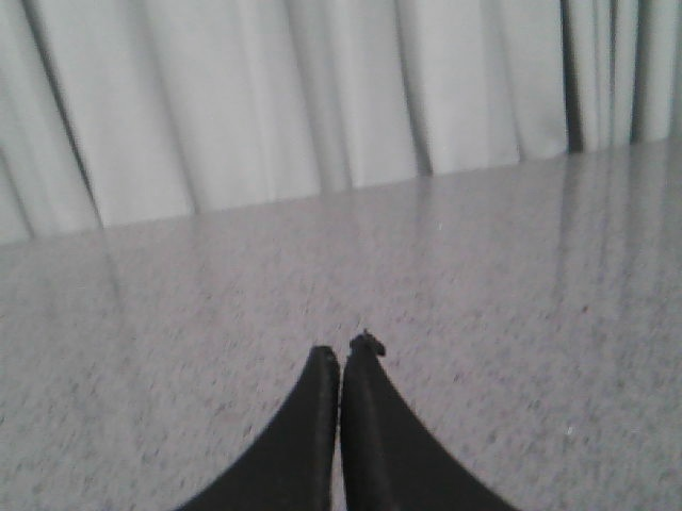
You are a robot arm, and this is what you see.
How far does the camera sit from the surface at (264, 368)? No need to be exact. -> 30 centimeters
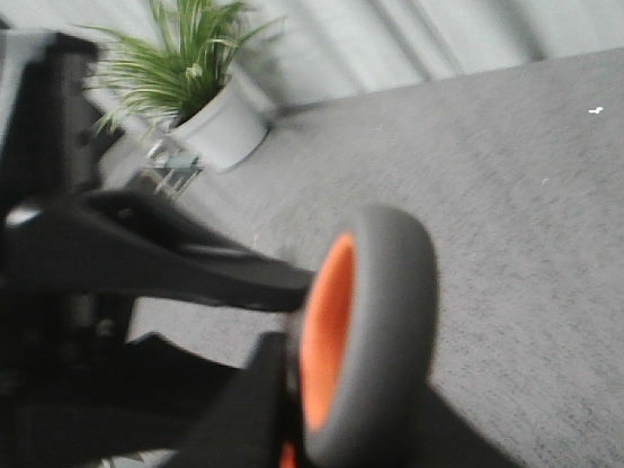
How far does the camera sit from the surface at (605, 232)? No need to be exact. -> 41 centimeters
